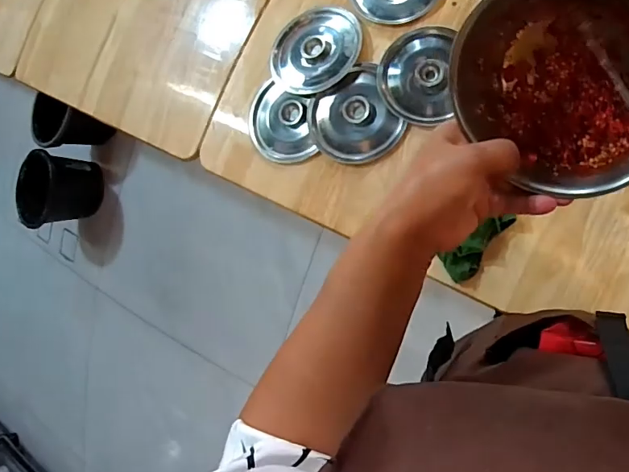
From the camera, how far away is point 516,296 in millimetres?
660

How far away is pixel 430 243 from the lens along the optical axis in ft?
1.01

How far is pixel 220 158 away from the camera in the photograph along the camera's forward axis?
33.74 inches

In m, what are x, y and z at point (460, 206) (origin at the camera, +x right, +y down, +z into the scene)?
(0.090, -0.019, 0.299)

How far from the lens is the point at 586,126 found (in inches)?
13.62

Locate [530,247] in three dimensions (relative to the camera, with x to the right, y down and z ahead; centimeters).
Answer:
(30.0, 1.4, 65.1)

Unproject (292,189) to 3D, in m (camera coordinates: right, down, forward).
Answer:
(-0.037, -0.073, 0.790)

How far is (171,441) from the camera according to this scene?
1312mm

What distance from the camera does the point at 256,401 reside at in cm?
32.6

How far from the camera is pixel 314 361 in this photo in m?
0.31

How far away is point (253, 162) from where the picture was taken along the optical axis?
0.81m

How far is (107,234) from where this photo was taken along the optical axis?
1652 millimetres
